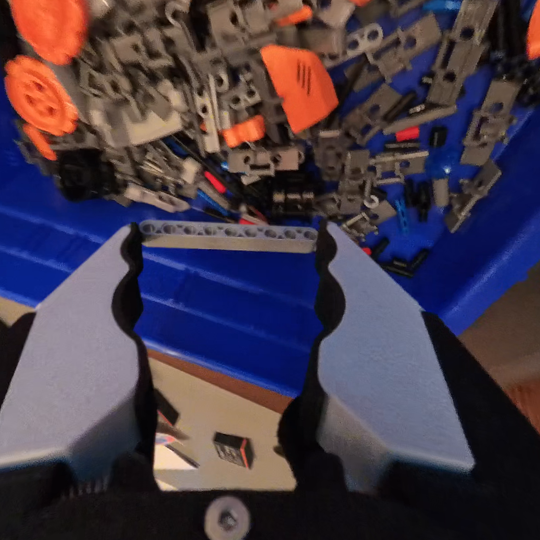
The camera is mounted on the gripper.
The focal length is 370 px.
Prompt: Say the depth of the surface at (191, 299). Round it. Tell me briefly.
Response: It's about 20 centimeters away.

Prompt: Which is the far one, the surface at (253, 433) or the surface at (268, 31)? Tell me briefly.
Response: That's the surface at (253, 433).

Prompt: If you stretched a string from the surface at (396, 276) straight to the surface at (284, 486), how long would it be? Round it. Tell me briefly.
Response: roughly 37 centimeters

